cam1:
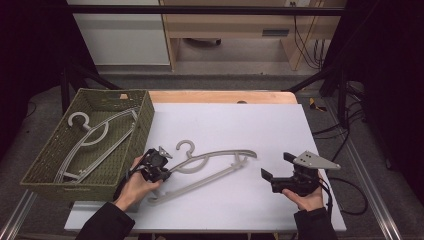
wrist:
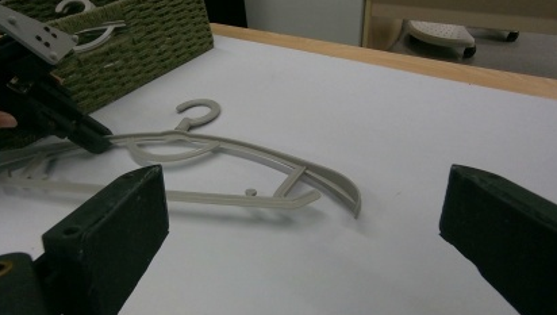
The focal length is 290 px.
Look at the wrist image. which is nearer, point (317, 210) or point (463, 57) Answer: Point (317, 210)
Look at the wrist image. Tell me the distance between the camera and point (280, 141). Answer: 331mm
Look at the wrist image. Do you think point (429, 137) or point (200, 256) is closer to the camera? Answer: Point (200, 256)
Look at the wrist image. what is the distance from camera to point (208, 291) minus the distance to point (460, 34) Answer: -1408mm
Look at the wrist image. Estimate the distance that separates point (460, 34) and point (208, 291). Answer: 1928mm
